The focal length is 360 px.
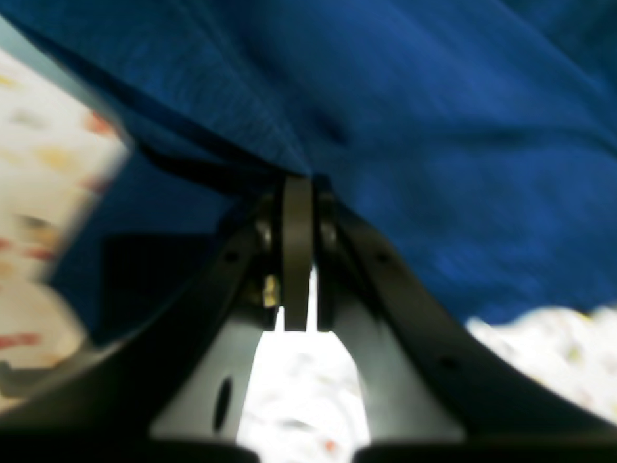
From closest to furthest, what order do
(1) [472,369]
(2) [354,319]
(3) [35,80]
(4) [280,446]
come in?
1. (1) [472,369]
2. (2) [354,319]
3. (3) [35,80]
4. (4) [280,446]

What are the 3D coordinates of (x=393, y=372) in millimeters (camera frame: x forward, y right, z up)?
(66, 15, -26)

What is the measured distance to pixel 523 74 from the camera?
14.7 cm

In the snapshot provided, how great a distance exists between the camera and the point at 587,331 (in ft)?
0.702

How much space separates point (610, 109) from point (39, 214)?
259mm

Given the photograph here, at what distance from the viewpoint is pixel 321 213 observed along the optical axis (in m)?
0.096

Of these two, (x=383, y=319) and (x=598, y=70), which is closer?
(x=383, y=319)

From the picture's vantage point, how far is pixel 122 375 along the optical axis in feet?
0.174

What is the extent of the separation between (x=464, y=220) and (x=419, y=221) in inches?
0.70

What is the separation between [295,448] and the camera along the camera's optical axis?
0.606ft

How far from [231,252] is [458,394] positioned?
54 mm

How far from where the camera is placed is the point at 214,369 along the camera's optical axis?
2.49 inches

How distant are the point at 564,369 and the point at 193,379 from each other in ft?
0.790

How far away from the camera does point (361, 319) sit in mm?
81

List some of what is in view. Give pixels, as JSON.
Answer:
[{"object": "blue fabric", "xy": [409, 127]}]

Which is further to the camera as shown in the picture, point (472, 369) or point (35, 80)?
point (35, 80)

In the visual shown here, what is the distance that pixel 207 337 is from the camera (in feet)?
0.203

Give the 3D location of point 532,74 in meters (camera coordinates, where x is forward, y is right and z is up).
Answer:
(0.149, 0.092, 0.065)
